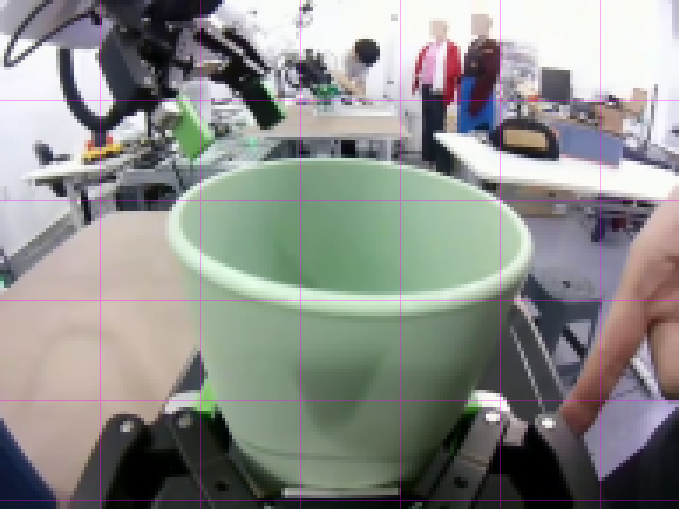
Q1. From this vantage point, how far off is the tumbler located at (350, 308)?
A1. ~56 millimetres

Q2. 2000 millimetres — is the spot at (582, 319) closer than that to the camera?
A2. yes

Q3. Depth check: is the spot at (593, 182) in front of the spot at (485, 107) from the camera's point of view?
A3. yes

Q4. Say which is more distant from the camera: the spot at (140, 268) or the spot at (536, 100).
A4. the spot at (536, 100)

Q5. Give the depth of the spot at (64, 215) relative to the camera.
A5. ~2855 millimetres

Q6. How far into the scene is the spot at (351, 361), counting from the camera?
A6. ~61 millimetres

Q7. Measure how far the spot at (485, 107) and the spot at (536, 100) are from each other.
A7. ~958 millimetres

